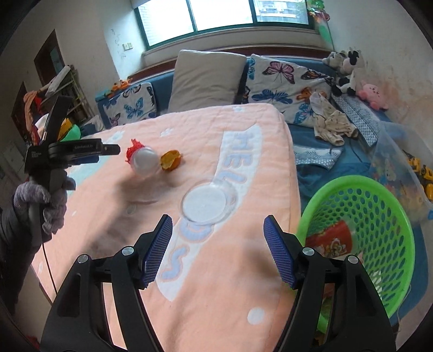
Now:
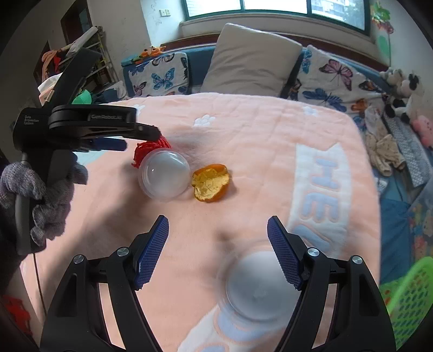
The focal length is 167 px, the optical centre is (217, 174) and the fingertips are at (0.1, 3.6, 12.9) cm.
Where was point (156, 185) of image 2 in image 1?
[141, 166]
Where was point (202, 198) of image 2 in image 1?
[166, 168]
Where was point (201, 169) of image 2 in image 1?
[164, 154]
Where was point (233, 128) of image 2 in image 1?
[184, 132]
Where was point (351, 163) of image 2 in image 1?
[264, 132]
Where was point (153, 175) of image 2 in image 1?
[138, 161]
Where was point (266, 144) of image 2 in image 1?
[203, 136]
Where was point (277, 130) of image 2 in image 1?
[212, 127]
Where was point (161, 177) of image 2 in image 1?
[143, 162]
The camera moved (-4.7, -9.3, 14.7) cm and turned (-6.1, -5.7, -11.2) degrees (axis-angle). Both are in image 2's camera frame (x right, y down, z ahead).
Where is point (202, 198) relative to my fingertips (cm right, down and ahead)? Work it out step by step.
Match in image 1: (166, 168)
Lens distortion: small
With the camera's turn undone = (166, 168) rotated by (6.1, 5.7, 11.2) degrees = (187, 142)
Disparity in y = 142 − 198 = -56 px
Pixels from centre = 142 − 174 = -32 px
Depth = (focal length × move down − pixels from centre × move ahead) ÷ disparity = (167 × (-9.3) − (-32) × 14.7) ÷ (-56) = (-1553.1 − (-470.4)) ÷ (-56) = -1082.7 ÷ (-56) = 19.3 cm
Right of the camera = (x − centre x) × depth ÷ focal length = (202 − 217) × 19.3 ÷ 167 = -1.7 cm
Down from the camera = (y − centre y) × depth ÷ focal length = (198 − 174) × 19.3 ÷ 167 = 2.8 cm
Offset = (right, down, depth) − fingertips = (-1.7, 2.8, 19.3) − (0.1, 3.6, 12.9) = (-1.8, -0.8, 6.4) cm
Is that point where the fingertips would close? no
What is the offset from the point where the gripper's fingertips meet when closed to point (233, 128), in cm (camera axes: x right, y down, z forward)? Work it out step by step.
Match in image 1: (184, 132)
Lens distortion: too large to triangulate
Depth by eye ≈ 28.6 cm
Right of the camera = (x − centre x) × depth ÷ focal length = (233 − 217) × 28.6 ÷ 167 = 2.7 cm
Down from the camera = (y − centre y) × depth ÷ focal length = (128 − 174) × 28.6 ÷ 167 = -7.9 cm
Offset = (right, down, depth) − fingertips = (2.7, -7.9, 28.6) − (0.1, 3.6, 12.9) = (2.6, -11.5, 15.7) cm
Is that point where the fingertips would close? no
